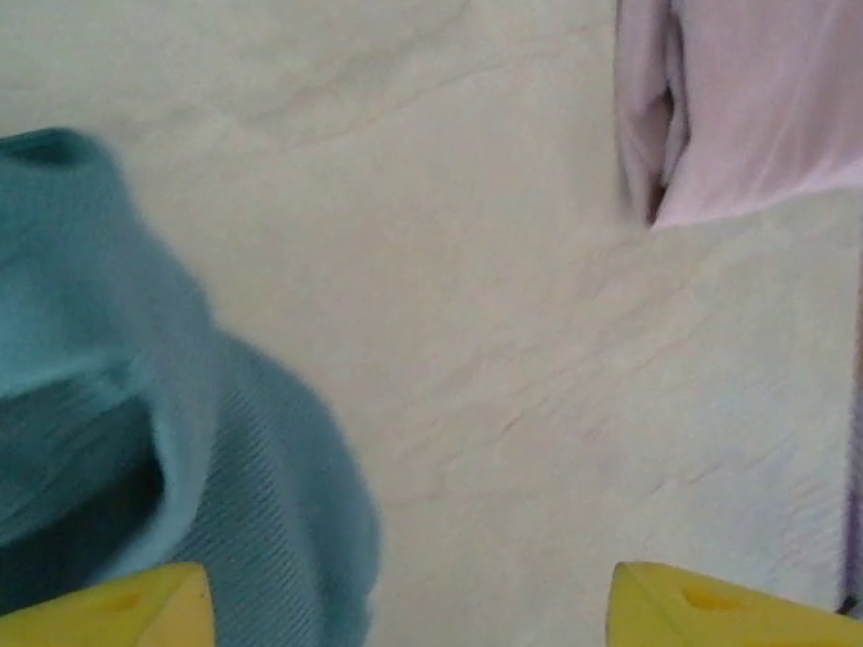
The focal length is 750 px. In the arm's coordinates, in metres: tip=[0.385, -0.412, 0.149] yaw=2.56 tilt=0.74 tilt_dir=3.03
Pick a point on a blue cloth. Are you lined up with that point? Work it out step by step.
Blue cloth: at (42, 424)
Going straight down, the gripper lands at: (97, 409)
Offset right in the image ≈ -0.027 m
Offset up in the image ≈ 0.015 m, after correcting for the viewing angle (in raw pixels, the point is below the landing spot)
Image right, in the arm's axes = (cos(yaw), sin(yaw)) = (cos(2.56), sin(2.56)) = (-0.836, 0.549)
Image up, in the arm's axes = (-sin(yaw), cos(yaw)) = (-0.549, -0.836)
Move = offset right · image right + offset up · image up = -0.027 · (-0.836, 0.549) + 0.015 · (-0.549, -0.836) = (0.014, -0.027) m
Target = tip + move = (0.385, -0.412) + (0.014, -0.027) = (0.399, -0.439) m
Distance to move = √(0.014² + (-0.027)²) = 0.030 m
Lined up (within 0.02 m)? 0.030 ≥ 0.02, so no
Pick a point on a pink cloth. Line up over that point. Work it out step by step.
Pink cloth: at (776, 33)
Going straight down, the gripper lands at: (97, 409)
Offset right in the image ≈ 0.266 m
Offset up in the image ≈ 0.121 m
Image right, in the arm's axes = (cos(yaw), sin(yaw)) = (cos(2.56), sin(2.56)) = (-0.836, 0.549)
Image up, in the arm's axes = (-sin(yaw), cos(yaw)) = (-0.549, -0.836)
Move = offset right · image right + offset up · image up = 0.266 · (-0.836, 0.549) + 0.121 · (-0.549, -0.836) = (-0.289, 0.045) m
Target = tip + move = (0.385, -0.412) + (-0.289, 0.045) = (0.096, -0.367) m
Distance to move = √((-0.289)² + 0.045²) = 0.292 m
Already lined up (within 0.02 m)? 0.292 ≥ 0.02, so no
